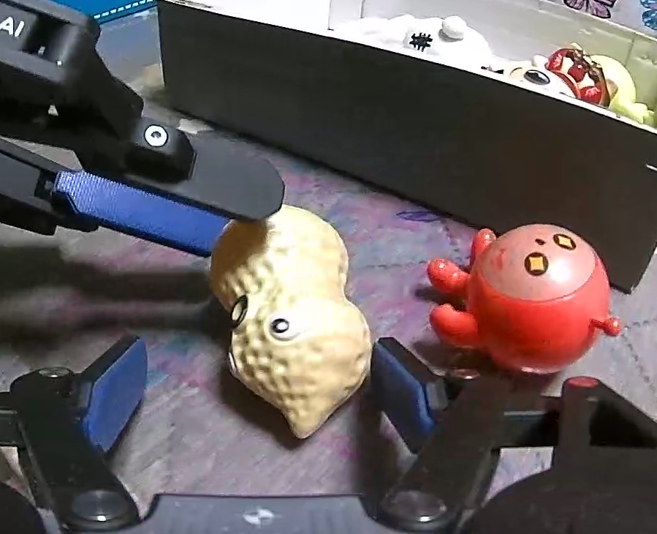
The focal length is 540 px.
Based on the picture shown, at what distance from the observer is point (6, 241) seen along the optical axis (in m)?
0.218

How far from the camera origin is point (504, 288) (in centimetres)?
15.7

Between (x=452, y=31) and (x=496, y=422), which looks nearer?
(x=496, y=422)

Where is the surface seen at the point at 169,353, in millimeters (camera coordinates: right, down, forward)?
(-55, 31, 183)

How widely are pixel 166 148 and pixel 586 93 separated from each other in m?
0.221

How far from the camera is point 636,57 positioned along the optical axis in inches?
12.14

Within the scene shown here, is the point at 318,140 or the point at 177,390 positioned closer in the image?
the point at 177,390

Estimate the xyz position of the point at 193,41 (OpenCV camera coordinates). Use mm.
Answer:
(-72, -122, 271)

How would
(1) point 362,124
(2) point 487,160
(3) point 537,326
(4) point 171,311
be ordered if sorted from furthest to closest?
(1) point 362,124
(2) point 487,160
(4) point 171,311
(3) point 537,326

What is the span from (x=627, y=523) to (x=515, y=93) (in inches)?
6.93

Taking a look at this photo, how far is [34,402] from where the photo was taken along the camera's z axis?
81 millimetres

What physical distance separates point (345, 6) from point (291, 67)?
204 mm

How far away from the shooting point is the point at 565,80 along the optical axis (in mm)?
248

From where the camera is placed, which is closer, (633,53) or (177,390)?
(177,390)

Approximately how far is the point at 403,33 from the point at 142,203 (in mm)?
240

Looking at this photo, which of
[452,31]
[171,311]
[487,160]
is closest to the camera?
[171,311]

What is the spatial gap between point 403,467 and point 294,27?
0.188 m

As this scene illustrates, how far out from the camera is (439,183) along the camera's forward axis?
0.787ft

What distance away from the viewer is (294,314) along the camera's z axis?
14.5 cm

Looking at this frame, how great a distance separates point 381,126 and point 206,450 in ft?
0.514

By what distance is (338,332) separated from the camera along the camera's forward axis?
5.74 inches

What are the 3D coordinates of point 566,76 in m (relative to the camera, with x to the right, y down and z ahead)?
(0.125, -0.094, 0.249)

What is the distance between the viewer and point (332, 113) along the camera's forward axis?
0.250 metres
